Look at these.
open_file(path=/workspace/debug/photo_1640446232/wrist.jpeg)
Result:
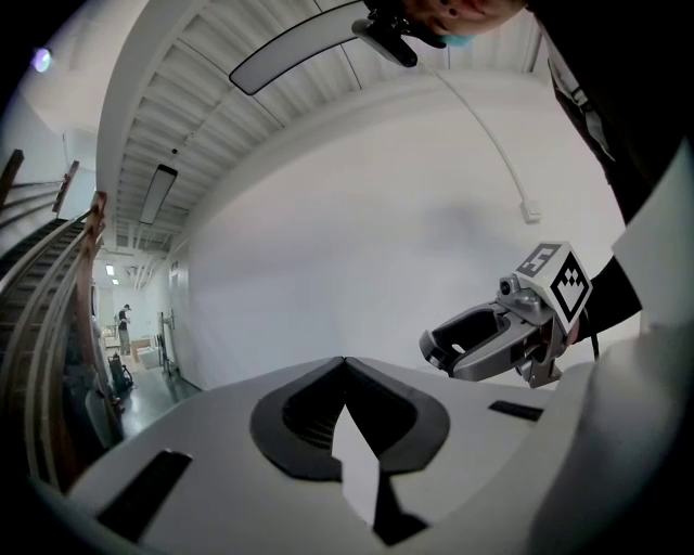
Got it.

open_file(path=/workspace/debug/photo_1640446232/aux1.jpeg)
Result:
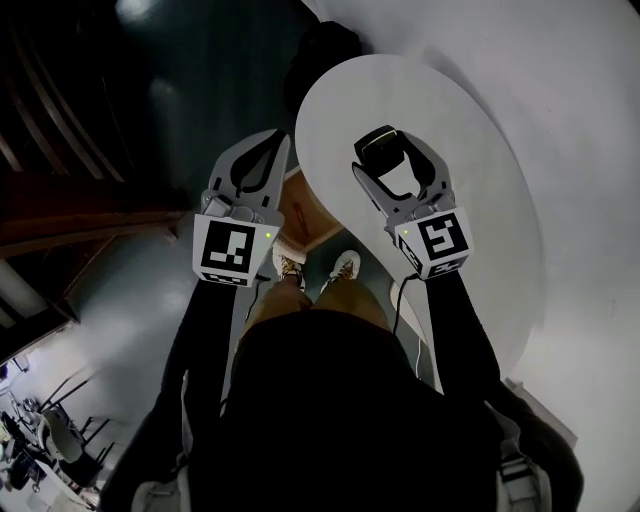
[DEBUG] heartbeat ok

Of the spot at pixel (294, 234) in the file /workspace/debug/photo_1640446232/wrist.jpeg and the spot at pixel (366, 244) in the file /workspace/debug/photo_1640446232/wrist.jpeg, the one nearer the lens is the spot at pixel (366, 244) in the file /workspace/debug/photo_1640446232/wrist.jpeg.
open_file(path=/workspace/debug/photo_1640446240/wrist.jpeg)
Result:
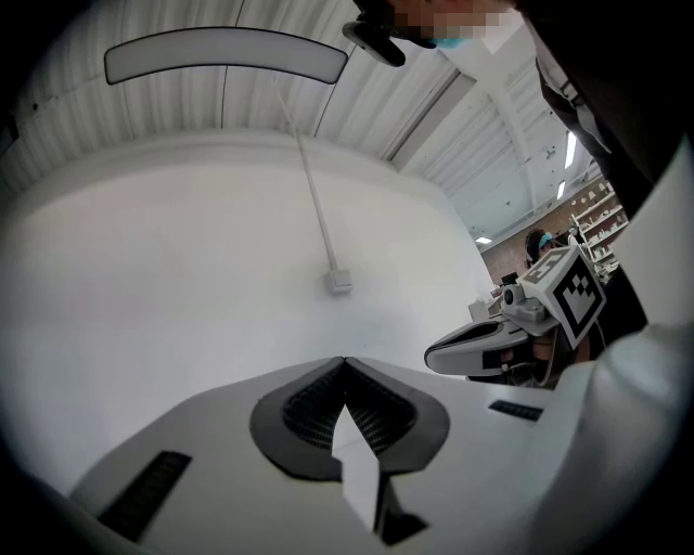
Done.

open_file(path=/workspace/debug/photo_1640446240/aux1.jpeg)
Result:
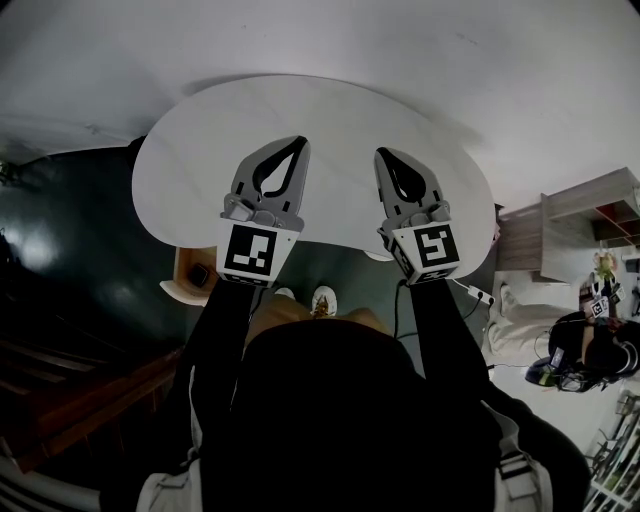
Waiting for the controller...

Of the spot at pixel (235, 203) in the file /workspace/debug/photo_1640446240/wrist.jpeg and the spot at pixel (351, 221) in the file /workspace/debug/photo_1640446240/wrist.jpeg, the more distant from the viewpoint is the spot at pixel (351, 221) in the file /workspace/debug/photo_1640446240/wrist.jpeg.
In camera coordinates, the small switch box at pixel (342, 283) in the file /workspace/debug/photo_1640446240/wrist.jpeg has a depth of 599mm.
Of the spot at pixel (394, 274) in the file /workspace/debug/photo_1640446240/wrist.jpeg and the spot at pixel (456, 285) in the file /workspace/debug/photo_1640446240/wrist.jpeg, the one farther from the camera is the spot at pixel (456, 285) in the file /workspace/debug/photo_1640446240/wrist.jpeg.
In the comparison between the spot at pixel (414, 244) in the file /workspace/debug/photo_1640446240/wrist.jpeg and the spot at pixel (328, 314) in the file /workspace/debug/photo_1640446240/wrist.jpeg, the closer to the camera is the spot at pixel (328, 314) in the file /workspace/debug/photo_1640446240/wrist.jpeg.
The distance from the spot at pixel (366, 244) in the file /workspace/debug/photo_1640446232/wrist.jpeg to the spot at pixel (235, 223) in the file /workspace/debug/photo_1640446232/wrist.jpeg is 1155mm.
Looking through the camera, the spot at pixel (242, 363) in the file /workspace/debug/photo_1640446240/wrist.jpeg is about 396mm away.
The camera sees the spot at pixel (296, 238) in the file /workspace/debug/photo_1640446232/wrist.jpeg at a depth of 920mm.
